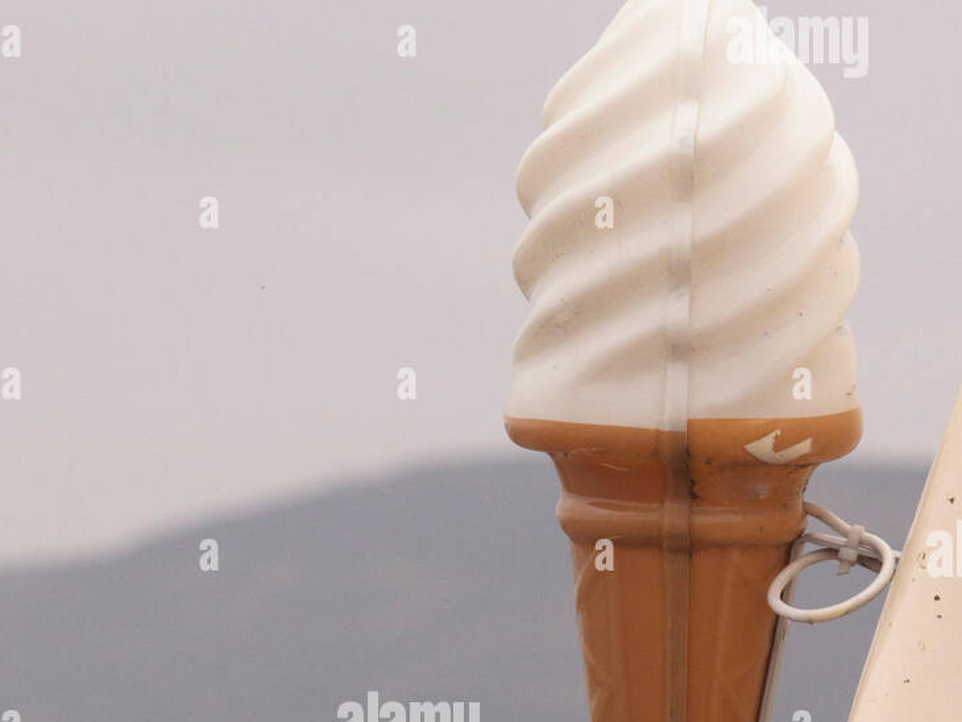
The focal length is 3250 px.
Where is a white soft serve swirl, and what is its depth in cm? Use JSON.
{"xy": [687, 225], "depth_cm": 232.5}
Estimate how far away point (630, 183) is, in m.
2.335
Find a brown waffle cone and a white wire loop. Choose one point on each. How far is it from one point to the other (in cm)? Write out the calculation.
Brown waffle cone: at (678, 651), depth ≈ 242.7 cm
White wire loop: at (844, 557), depth ≈ 242.7 cm
Gap across the image ≈ 14.3 cm
Depth gap = 242.7 - 242.7 = 0.0 cm
Distance = √(gap across the image² + depth gap²) = √(14.3² + 0.0²) = 14.3 cm
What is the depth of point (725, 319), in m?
2.322
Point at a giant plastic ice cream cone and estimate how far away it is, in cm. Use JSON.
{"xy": [681, 416], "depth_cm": 233.7}
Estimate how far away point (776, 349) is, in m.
2.331
